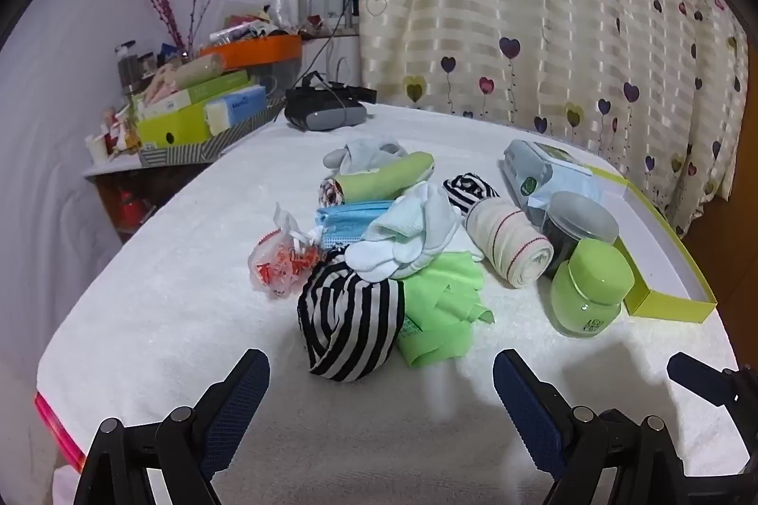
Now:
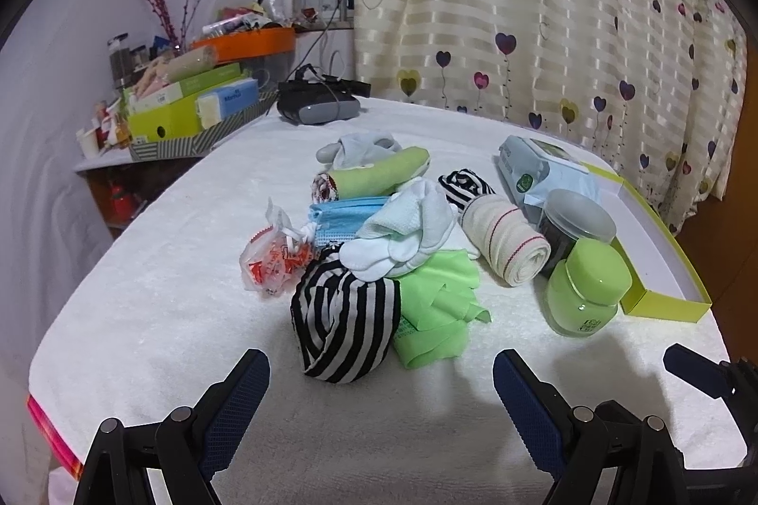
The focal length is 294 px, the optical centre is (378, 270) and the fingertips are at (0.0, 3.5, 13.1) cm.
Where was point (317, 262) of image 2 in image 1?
[324, 263]
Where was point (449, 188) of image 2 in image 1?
[454, 192]
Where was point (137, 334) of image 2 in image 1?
[146, 335]
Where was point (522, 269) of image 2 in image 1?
[526, 270]
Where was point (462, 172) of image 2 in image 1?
[466, 176]
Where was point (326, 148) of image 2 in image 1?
[333, 154]
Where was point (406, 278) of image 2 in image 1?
[410, 279]
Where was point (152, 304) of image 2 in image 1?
[161, 306]
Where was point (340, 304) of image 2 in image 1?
[345, 304]
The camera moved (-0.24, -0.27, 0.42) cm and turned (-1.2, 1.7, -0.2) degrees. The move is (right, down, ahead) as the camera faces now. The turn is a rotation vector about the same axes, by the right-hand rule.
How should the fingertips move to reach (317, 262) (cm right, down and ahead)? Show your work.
Same point in image 1: (324, 263)
Lens distortion: small
With the camera's turn undone = (324, 263) rotated by (1.2, -1.7, 0.2) degrees = (315, 257)
Shift in y = 257 − 262 = -5 px, too small to triangulate
Depth ≈ 18.0 cm
Right of the camera = (x − centre x) × depth ÷ focal length = (317 − 378) × 18.0 ÷ 294 = -3.7 cm
Down from the camera = (y − centre y) × depth ÷ focal length = (262 − 270) × 18.0 ÷ 294 = -0.5 cm
Offset = (right, down, depth) − fingertips = (-3.7, -0.5, 18.0) − (0.0, 3.5, 13.1) = (-3.7, -4.0, 4.9) cm
Between the fingers? no
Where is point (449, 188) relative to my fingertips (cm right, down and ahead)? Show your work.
Same point in image 1: (454, 192)
Lens distortion: small
With the camera's turn undone = (454, 192) rotated by (1.2, -1.7, 0.2) degrees = (445, 186)
Shift in x = 445 − 449 = -4 px, too small to triangulate
Depth ≈ 28.0 cm
Right of the camera ≈ 7.1 cm
Down from the camera ≈ -8.2 cm
Offset = (right, down, depth) − fingertips = (7.1, -8.2, 28.0) − (0.0, 3.5, 13.1) = (7.1, -11.7, 14.9) cm
Between the fingers? no
